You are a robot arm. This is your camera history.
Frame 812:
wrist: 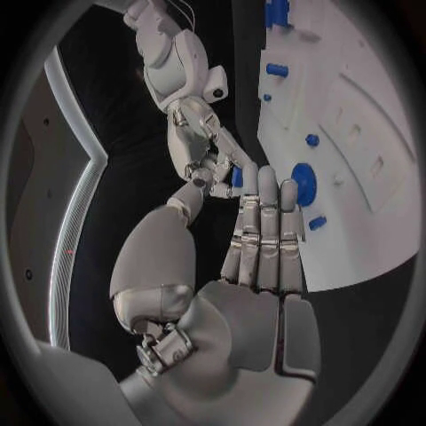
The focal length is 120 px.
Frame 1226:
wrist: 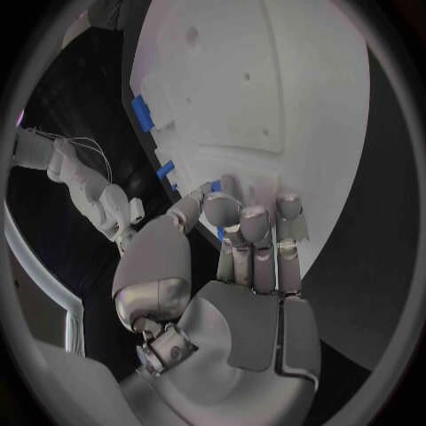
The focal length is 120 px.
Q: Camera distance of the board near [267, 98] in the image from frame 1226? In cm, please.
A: 5.5 cm
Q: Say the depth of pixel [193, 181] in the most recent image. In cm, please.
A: 22.3 cm
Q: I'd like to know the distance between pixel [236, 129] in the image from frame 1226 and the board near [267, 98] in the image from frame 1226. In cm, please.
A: 3.4 cm
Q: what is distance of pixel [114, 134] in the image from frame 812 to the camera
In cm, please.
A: 113.6 cm
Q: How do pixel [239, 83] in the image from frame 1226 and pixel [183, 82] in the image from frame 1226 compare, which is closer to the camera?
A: pixel [239, 83] in the image from frame 1226
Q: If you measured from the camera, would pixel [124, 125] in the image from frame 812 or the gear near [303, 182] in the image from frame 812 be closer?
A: the gear near [303, 182] in the image from frame 812
